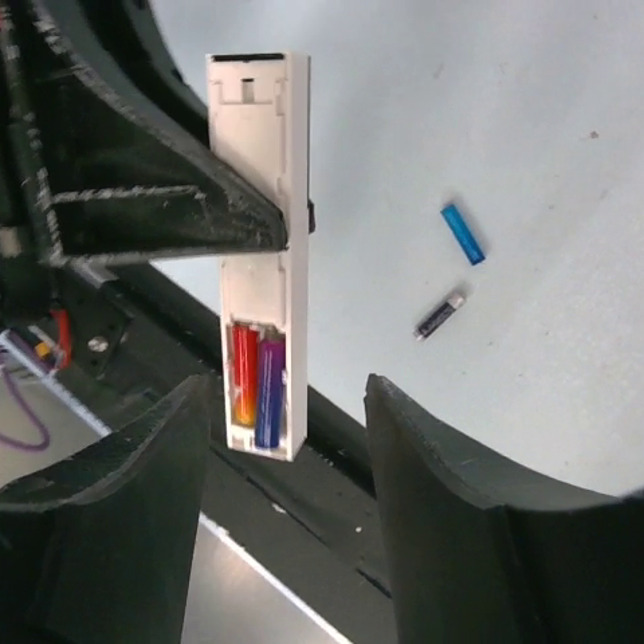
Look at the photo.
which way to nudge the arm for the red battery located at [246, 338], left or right left
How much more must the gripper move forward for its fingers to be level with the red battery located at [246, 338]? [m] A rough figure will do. around 0.04 metres
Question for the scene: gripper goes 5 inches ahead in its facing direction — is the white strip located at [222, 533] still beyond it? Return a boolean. false
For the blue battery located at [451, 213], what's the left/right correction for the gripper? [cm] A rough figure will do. 11 centimetres to the right
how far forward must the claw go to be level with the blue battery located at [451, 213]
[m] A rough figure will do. around 0.19 metres
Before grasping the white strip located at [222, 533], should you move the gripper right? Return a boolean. false
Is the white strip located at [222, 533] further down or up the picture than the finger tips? down
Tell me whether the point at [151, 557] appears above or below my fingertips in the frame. below
